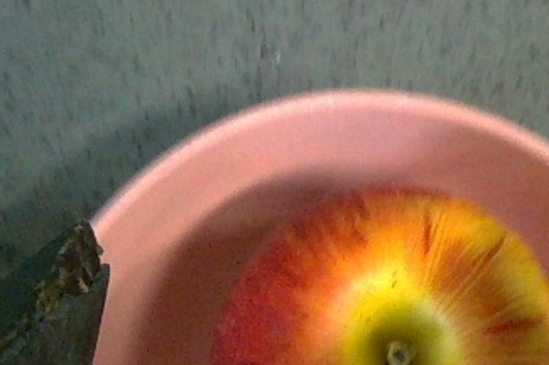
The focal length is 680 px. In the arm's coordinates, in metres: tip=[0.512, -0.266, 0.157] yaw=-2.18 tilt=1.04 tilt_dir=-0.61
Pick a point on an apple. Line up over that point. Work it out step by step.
Apple: at (396, 348)
Where the gripper would land: (357, 266)
Offset right in the image ≈ 0.006 m
Offset up in the image ≈ -0.014 m
Image right, in the arm's axes = (cos(yaw), sin(yaw)) = (cos(-2.18), sin(-2.18)) = (-0.572, -0.820)
Image up, in the arm's axes = (-sin(yaw), cos(yaw)) = (0.820, -0.572)
Move = offset right × image right + offset up × image up = 0.006 × (-0.572, -0.820) + (-0.014) × (0.820, -0.572) = (-0.015, 0.003) m
Target = tip + move = (0.512, -0.266) + (-0.015, 0.003) = (0.497, -0.263) m
Length of the move = √((-0.015)² + 0.003²) = 0.015 m
Already lined up (within 0.02 m)? 0.015 < 0.02, so yes
